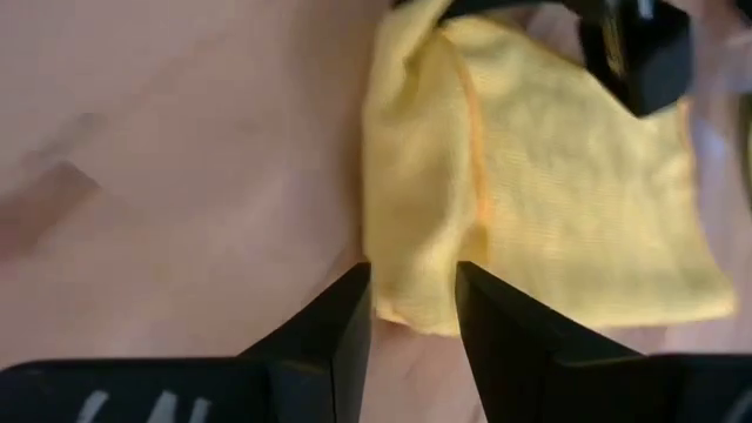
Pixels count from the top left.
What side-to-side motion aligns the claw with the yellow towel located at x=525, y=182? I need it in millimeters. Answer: 56 mm right.
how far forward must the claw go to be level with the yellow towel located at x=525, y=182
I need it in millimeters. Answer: 76 mm.
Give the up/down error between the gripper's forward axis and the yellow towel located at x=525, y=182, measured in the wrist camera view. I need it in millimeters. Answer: 6 mm up.
